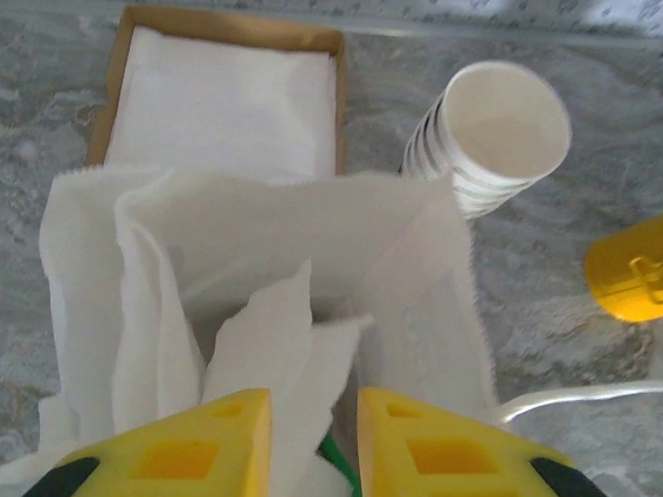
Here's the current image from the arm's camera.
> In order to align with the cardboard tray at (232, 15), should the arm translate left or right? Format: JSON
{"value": "left"}
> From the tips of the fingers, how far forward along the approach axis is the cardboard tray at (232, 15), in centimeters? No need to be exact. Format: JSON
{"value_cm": 43}
